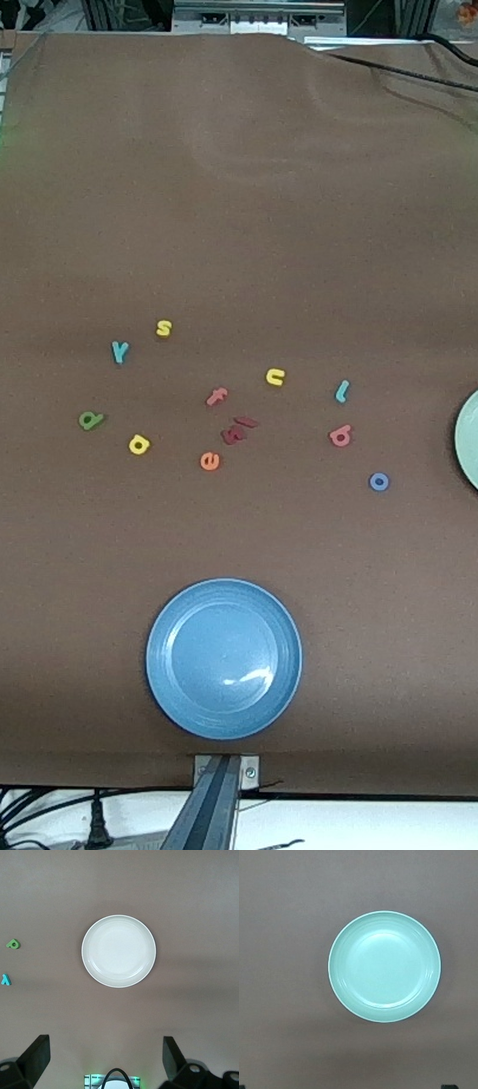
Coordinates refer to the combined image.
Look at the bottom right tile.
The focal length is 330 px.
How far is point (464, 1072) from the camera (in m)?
0.62
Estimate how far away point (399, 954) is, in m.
0.59
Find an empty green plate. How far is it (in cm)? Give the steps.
Position in the image: (384, 967)
Edge pixels: (328, 966), (441, 966)
Span in pixels = 441 - 328 = 113 px
True span ≈ 19.8 cm
Distance from the camera = focal length · true span / span in pixels = 330 · 19.8 / 113 = 57.8 cm
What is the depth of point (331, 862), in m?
0.59
